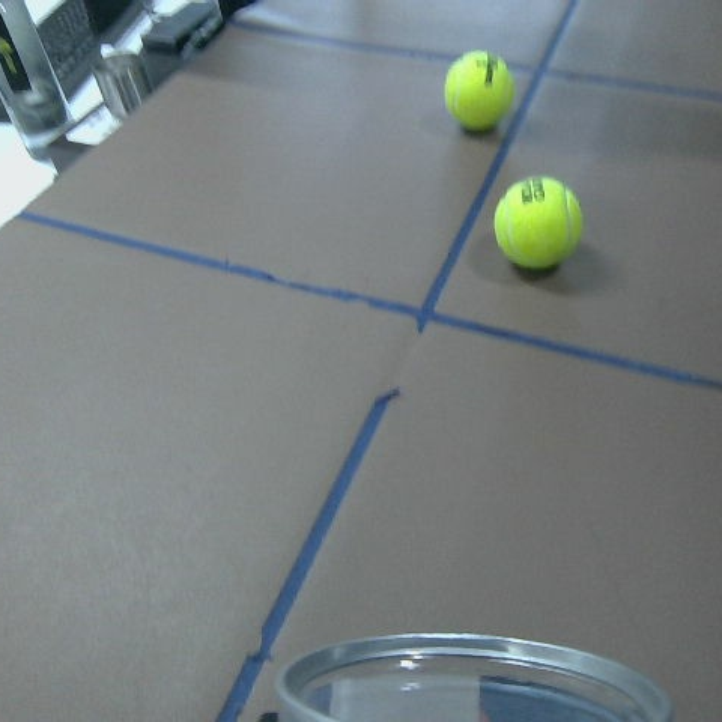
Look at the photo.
(1) width check, the ball seen at (x=477, y=78) vs 0.1 m: is it wider
Yes or no?
Solution: No.
